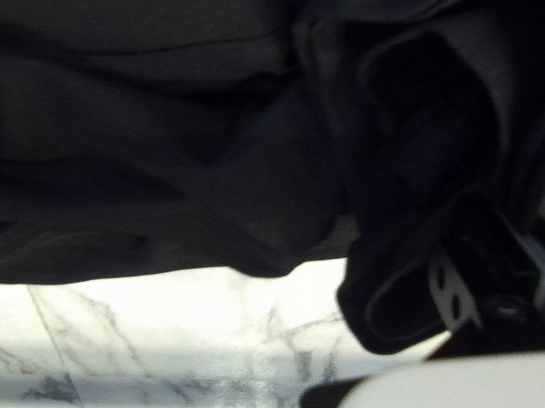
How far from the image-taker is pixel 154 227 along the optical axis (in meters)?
0.205

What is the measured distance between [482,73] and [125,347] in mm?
329

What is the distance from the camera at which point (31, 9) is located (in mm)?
151

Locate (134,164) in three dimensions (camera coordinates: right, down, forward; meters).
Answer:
(-0.042, -0.012, 0.170)

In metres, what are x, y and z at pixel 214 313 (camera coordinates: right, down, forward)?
(-0.037, 0.069, 0.349)

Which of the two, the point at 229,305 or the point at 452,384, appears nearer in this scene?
the point at 452,384

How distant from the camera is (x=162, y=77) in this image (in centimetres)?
16.4

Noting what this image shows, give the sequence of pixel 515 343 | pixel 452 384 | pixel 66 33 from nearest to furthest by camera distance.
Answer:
pixel 452 384
pixel 515 343
pixel 66 33

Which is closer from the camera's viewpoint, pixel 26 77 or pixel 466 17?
pixel 466 17

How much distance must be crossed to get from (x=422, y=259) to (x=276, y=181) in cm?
5.0

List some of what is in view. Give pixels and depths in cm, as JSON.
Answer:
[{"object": "t-shirt", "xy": [153, 152], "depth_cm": 16.5}]

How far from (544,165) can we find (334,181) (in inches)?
2.57

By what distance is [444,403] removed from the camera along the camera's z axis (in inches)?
2.78

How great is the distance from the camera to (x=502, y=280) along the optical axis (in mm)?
119

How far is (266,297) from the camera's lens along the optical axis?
33.2 centimetres

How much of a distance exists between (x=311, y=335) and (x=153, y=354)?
118 mm

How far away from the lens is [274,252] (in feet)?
0.643

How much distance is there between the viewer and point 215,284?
31.7 centimetres
